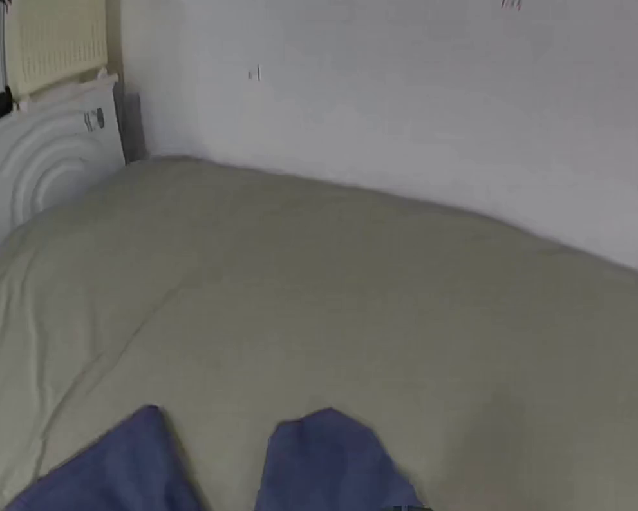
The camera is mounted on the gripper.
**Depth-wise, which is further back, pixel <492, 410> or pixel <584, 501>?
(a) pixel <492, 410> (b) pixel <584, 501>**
(a) pixel <492, 410>

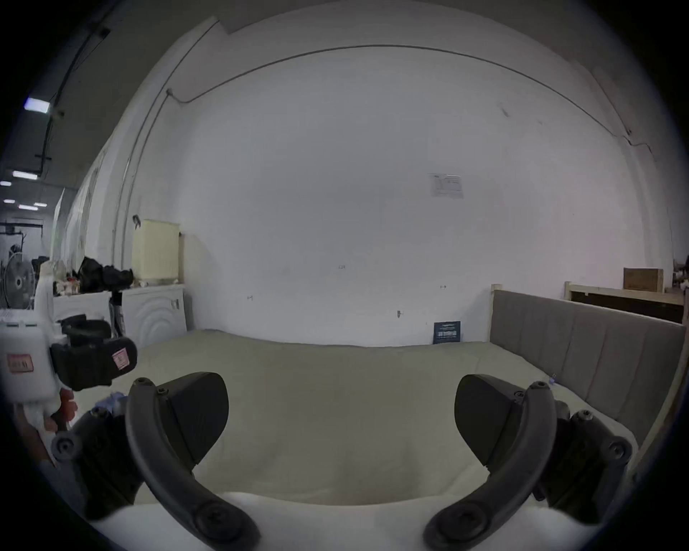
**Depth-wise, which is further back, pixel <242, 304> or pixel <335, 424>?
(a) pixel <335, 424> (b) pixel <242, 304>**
(b) pixel <242, 304>

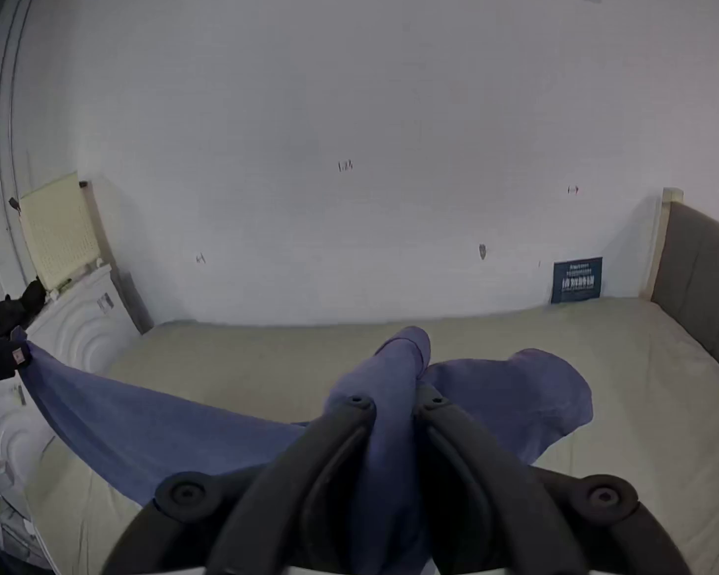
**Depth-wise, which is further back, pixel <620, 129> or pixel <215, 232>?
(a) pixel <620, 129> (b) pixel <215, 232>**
(b) pixel <215, 232>

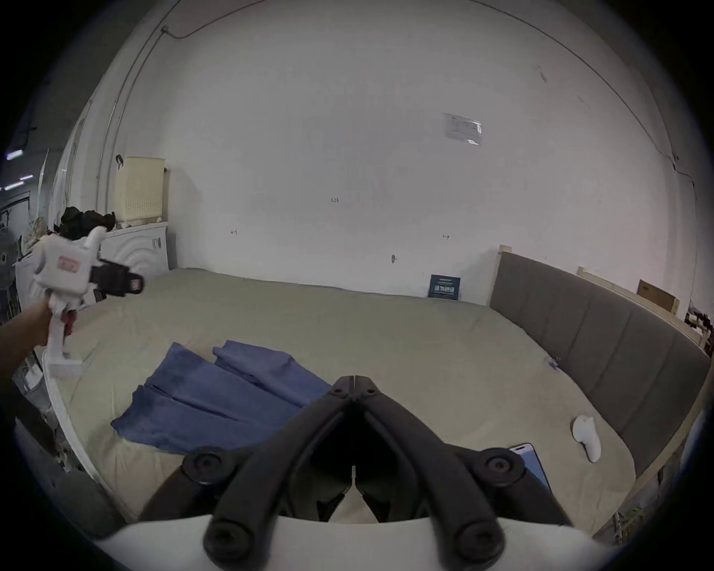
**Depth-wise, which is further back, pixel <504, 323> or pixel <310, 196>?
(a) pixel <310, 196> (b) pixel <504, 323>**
(a) pixel <310, 196>

